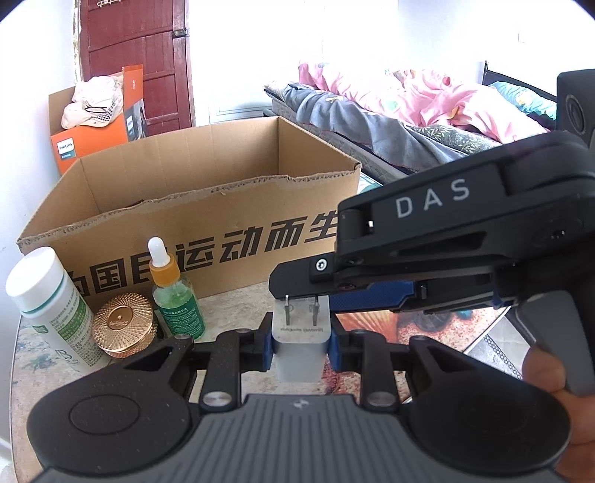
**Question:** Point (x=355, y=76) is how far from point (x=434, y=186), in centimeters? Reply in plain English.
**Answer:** Taking depth into account, point (x=434, y=186) and point (x=355, y=76) are 100.8 centimeters apart.

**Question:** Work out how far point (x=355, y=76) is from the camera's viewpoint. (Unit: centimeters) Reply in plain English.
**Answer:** Along the camera's viewing axis, point (x=355, y=76) is 84.0 centimeters out.

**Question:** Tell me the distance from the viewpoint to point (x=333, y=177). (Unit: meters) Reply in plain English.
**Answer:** The distance between the lens and point (x=333, y=177) is 0.222 meters.

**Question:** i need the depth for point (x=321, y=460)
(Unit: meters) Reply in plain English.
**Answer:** Seen from the camera, point (x=321, y=460) lies at a depth of 0.043 meters.

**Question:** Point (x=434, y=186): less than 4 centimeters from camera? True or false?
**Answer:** false

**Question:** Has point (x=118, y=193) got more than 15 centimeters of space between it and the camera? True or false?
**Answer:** true

